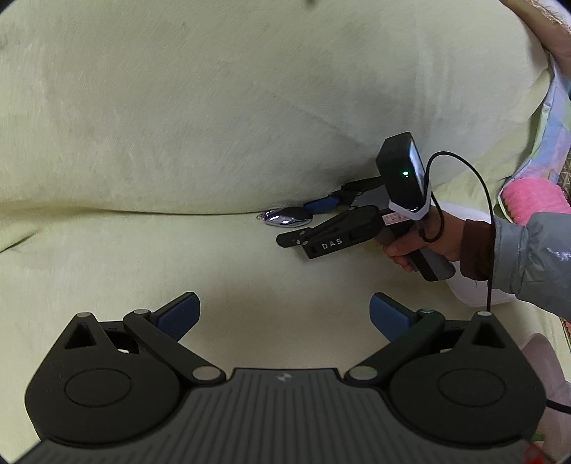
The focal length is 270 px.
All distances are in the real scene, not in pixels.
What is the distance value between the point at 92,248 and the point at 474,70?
0.610 metres

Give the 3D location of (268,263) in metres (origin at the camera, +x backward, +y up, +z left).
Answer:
(-0.328, -0.045, 0.023)

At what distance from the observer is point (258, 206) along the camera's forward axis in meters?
0.372

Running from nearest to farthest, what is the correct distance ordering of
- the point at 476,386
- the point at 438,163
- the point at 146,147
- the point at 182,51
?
the point at 476,386, the point at 182,51, the point at 146,147, the point at 438,163

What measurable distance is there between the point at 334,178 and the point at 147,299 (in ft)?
0.949

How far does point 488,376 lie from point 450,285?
354 millimetres

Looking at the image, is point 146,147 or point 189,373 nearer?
point 189,373

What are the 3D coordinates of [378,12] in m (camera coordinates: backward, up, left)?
(-0.199, 0.230, -0.097)

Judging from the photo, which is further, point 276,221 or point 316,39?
point 276,221

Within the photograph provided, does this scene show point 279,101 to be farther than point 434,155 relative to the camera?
No

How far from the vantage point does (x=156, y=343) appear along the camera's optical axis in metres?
0.071

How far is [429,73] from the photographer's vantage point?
261 mm

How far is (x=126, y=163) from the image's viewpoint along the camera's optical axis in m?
0.265

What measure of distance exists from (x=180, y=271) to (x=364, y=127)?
0.289m

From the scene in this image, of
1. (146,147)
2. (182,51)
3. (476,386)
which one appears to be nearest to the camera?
(476,386)

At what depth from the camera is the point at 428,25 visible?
0.701ft

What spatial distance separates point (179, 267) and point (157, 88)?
0.207 m

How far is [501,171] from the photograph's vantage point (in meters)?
0.480

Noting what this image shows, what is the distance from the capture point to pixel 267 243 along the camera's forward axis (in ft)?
1.143

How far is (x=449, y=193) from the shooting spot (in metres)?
0.489

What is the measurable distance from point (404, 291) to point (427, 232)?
0.099m

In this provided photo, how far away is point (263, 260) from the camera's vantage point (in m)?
0.331

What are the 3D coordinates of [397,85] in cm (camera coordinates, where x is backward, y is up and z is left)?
(-26.8, 17.3, -13.4)
